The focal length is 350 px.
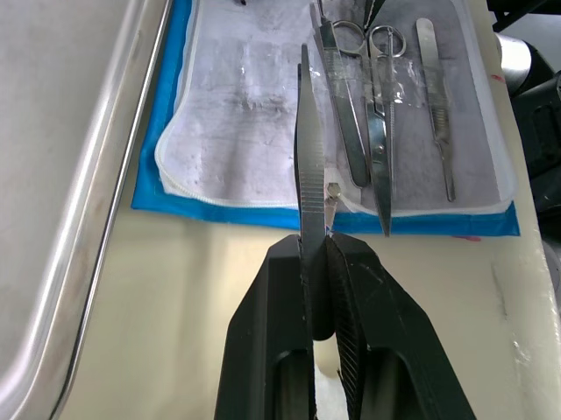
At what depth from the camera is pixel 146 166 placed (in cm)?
14.7

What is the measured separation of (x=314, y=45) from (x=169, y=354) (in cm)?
17.4

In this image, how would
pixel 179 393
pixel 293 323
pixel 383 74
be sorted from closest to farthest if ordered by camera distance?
pixel 293 323 < pixel 179 393 < pixel 383 74

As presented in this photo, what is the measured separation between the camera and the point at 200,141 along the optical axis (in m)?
0.16

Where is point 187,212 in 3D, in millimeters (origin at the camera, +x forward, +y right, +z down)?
(148, -41, 2)

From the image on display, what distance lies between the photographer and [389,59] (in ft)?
0.61

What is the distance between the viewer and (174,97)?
0.550 feet

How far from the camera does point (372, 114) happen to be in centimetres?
17.4

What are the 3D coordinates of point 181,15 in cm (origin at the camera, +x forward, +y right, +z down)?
(18.3, -5.4, -10.4)

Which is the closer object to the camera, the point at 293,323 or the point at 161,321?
the point at 293,323

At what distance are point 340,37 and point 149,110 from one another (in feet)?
0.37

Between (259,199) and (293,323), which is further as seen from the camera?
(259,199)

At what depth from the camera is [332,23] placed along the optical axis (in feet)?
0.64

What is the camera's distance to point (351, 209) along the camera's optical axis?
0.16 metres

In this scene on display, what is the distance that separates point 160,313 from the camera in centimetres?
15.4

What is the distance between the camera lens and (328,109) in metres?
0.18

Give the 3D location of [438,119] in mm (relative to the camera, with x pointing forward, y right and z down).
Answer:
(171, 79, -45)

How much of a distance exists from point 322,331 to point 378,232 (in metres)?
0.08

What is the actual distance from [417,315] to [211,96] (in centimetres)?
14.5

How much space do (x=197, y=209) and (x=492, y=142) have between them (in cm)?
14.3

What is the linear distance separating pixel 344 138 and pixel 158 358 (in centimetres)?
13.3

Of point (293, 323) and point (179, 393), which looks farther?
point (179, 393)

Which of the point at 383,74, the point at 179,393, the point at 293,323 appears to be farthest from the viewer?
the point at 383,74
